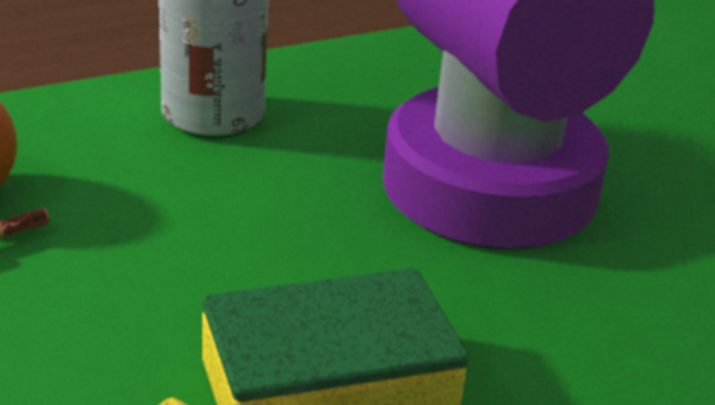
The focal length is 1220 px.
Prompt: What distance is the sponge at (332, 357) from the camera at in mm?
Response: around 430 mm

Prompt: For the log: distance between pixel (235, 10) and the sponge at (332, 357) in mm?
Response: around 211 mm

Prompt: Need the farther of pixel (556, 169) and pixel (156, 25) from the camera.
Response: pixel (156, 25)

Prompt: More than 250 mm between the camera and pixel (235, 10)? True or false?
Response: true

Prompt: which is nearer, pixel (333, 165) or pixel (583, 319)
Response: pixel (583, 319)

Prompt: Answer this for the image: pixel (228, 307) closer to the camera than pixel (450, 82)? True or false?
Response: true

